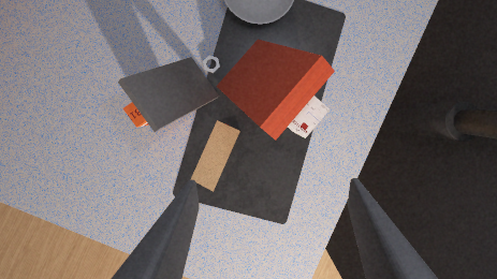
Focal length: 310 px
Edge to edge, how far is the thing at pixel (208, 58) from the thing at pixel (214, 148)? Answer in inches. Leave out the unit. 3.9
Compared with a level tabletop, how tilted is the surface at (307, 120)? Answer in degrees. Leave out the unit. 0
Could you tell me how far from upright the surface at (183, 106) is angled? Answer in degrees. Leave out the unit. 35
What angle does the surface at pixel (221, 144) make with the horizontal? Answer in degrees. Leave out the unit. 19
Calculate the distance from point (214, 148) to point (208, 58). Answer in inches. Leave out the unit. 7.4
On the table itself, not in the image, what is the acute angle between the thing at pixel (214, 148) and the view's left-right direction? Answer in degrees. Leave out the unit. 66
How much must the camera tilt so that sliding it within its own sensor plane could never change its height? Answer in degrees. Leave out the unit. 6
